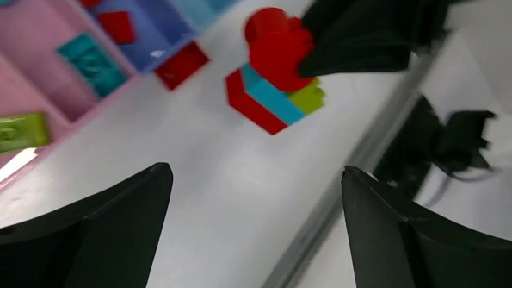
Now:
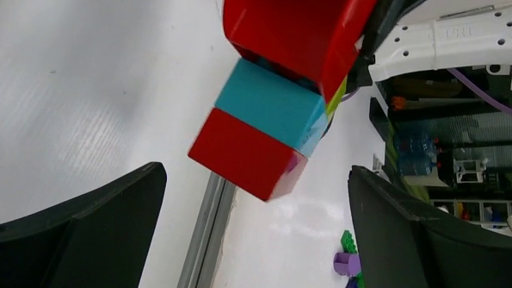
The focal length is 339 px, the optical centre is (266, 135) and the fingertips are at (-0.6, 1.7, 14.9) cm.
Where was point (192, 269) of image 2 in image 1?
[283, 274]
